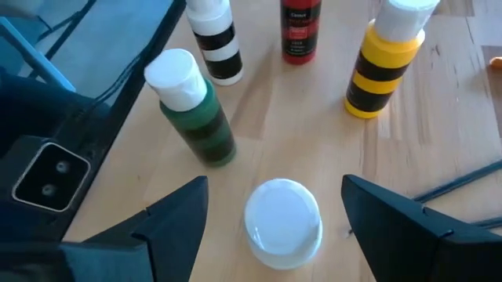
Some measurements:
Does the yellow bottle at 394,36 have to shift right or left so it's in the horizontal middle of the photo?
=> left
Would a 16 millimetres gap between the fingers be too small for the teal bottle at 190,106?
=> Yes
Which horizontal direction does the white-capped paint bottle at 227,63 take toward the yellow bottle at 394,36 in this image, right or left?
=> right
